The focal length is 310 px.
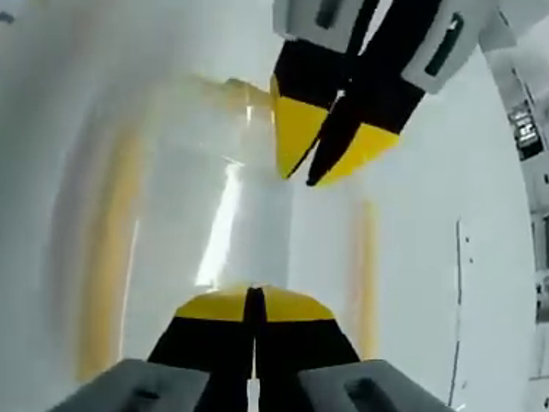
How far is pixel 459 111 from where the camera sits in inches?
21.03

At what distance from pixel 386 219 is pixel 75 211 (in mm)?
289

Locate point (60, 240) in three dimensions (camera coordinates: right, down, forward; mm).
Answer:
(-131, 27, 158)

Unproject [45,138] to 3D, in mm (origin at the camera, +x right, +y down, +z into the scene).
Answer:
(-153, -40, 162)

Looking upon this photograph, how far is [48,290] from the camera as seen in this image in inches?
5.81

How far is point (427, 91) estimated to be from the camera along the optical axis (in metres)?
0.108

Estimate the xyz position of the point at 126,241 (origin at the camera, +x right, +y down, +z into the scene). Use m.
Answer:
(-0.094, 0.026, 0.182)

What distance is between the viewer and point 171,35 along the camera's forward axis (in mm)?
228

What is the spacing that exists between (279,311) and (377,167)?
0.270m

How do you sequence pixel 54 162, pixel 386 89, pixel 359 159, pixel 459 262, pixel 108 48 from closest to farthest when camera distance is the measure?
pixel 386 89 < pixel 359 159 < pixel 54 162 < pixel 108 48 < pixel 459 262

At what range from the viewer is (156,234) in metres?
0.194

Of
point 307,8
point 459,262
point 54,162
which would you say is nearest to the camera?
point 307,8

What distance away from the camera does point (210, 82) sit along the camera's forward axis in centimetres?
24.0

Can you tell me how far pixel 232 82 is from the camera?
251 mm

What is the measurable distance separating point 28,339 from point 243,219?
0.177 meters

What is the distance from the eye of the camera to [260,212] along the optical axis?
240 millimetres

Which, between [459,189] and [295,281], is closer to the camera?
[295,281]

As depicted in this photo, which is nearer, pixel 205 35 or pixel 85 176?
pixel 85 176

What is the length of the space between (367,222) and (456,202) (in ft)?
0.755

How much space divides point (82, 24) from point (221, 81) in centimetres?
13.4

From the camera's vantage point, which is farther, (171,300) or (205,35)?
(205,35)

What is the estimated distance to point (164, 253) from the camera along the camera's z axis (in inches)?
7.64

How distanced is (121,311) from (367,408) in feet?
0.538
